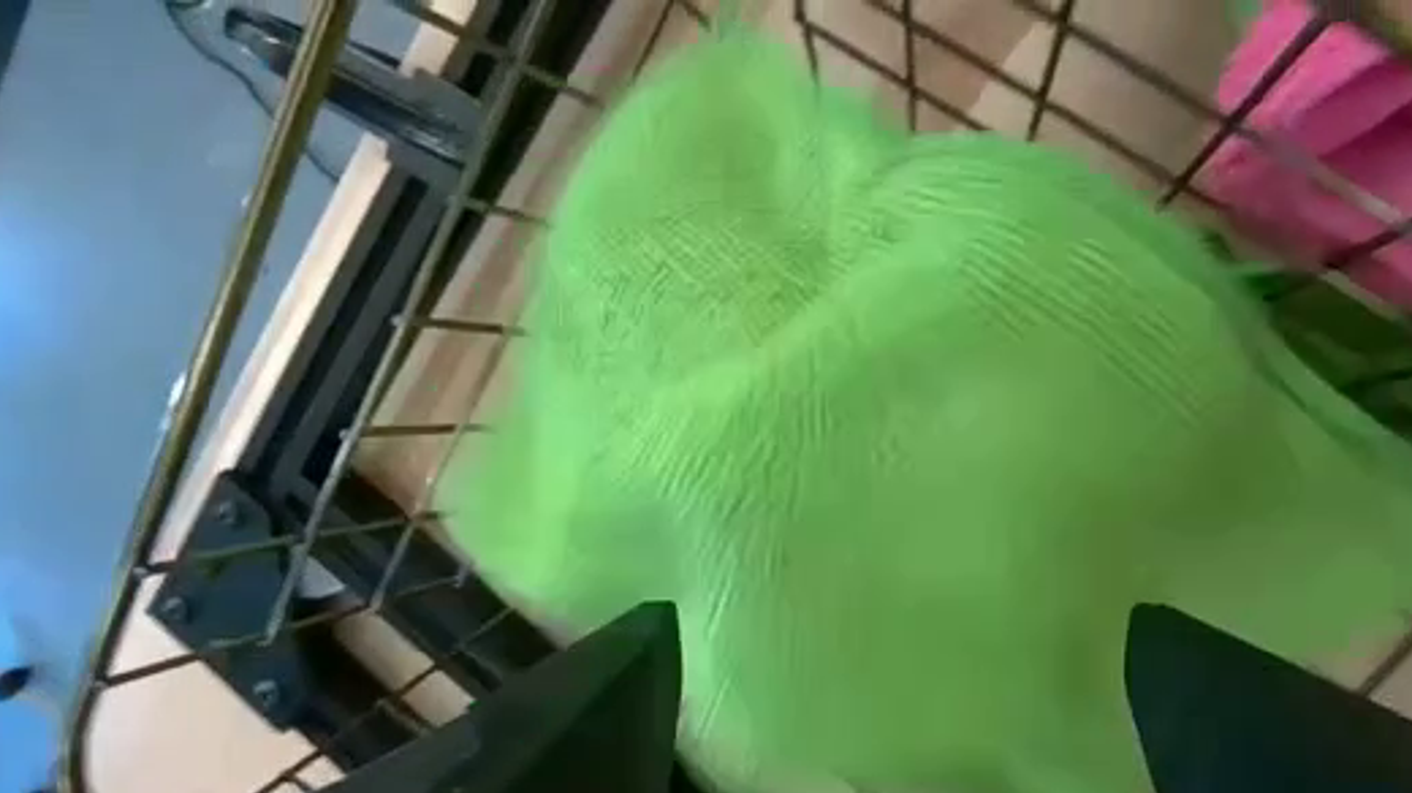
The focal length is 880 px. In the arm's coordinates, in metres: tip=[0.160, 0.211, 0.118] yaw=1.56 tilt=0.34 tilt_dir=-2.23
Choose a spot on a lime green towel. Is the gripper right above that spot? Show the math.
Lime green towel: at (940, 465)
Spot straight below the gripper: (964, 569)
Offset right in the image ≈ -0.004 m
Offset up in the image ≈ 0.019 m
Image right, in the arm's axes = (cos(yaw), sin(yaw)) = (cos(1.56), sin(1.56)) = (0.011, 1.000)
Image up, in the arm's axes = (-sin(yaw), cos(yaw)) = (-1.000, 0.011)
Move = offset right × image right + offset up × image up = -0.004 × (0.011, 1.000) + 0.019 × (-1.000, 0.011) = (-0.019, -0.004) m
Target = tip + move = (0.160, 0.211) + (-0.019, -0.004) = (0.141, 0.207) m
Distance to move = √((-0.019)² + (-0.004)²) = 0.019 m
Lined up (within 0.02 m)? 0.019 < 0.02, so yes
